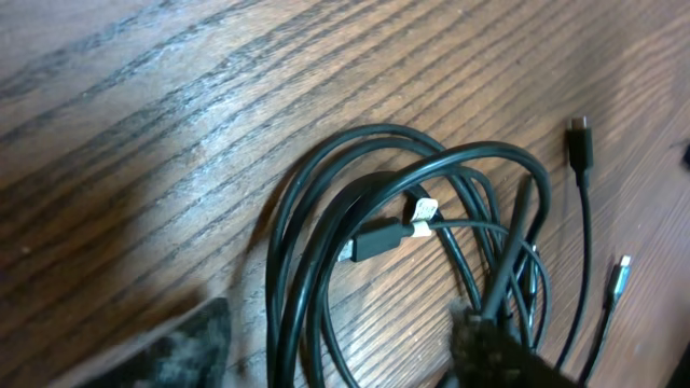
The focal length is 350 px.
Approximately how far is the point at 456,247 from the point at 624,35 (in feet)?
0.662

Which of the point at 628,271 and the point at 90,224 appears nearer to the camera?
the point at 90,224

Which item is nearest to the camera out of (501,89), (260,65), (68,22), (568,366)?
(68,22)

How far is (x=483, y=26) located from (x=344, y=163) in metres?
0.096

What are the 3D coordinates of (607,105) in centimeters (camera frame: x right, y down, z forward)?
(17.3, -5.9, 22.9)

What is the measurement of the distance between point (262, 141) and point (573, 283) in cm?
23.0

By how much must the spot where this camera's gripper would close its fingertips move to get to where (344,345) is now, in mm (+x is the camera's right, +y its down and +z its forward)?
(0, 24, 39)

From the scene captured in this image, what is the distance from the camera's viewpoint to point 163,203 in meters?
0.095

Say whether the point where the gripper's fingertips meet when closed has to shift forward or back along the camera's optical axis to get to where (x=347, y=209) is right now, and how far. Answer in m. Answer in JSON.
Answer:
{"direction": "forward", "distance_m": 0.023}

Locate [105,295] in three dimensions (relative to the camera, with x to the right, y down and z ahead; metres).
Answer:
(-0.063, 0.026, 0.090)

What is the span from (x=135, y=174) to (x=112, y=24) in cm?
3.7

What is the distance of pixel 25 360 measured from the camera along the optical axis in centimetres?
8.3

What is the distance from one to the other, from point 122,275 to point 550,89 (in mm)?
212

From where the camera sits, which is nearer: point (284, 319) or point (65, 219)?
point (65, 219)

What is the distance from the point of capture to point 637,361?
317 mm

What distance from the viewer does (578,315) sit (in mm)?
233

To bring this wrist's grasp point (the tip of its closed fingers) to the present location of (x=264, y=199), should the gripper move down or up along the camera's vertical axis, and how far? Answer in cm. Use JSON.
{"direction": "up", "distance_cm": 3.2}

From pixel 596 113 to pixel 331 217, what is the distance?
0.673 ft

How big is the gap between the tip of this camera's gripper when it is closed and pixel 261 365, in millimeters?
42

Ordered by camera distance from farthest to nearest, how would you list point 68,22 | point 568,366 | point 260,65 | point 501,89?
point 568,366
point 501,89
point 260,65
point 68,22

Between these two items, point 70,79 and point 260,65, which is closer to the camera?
point 70,79

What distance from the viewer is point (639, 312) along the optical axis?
307 millimetres

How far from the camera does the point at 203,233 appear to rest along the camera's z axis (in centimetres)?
10.2

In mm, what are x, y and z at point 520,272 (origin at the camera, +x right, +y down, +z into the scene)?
(88, 39, 177)

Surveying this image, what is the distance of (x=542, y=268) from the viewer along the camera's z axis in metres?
0.178

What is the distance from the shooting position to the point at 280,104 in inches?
4.32

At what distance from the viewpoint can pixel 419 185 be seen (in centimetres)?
14.1
